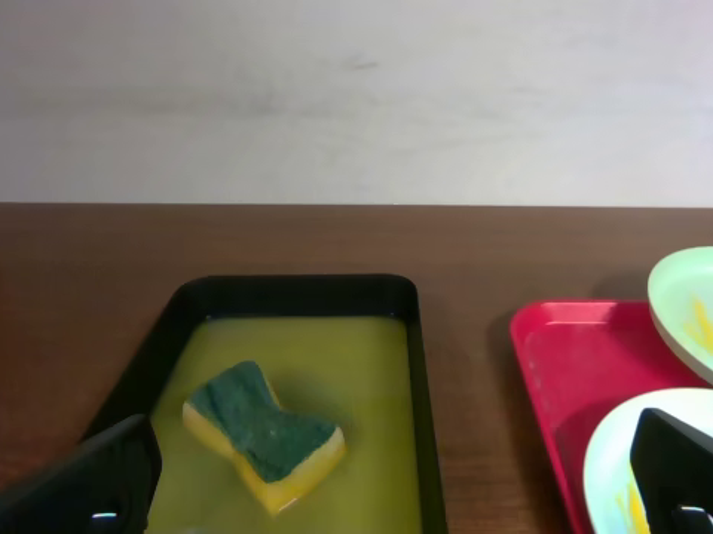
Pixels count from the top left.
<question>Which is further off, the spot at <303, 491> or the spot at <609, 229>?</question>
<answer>The spot at <609, 229></answer>
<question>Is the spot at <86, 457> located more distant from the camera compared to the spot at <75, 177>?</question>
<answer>No</answer>
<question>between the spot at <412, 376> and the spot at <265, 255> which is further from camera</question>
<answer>The spot at <265, 255></answer>
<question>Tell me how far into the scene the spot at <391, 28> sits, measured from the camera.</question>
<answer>52.5 cm</answer>
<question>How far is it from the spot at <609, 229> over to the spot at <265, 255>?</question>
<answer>39.6 cm</answer>
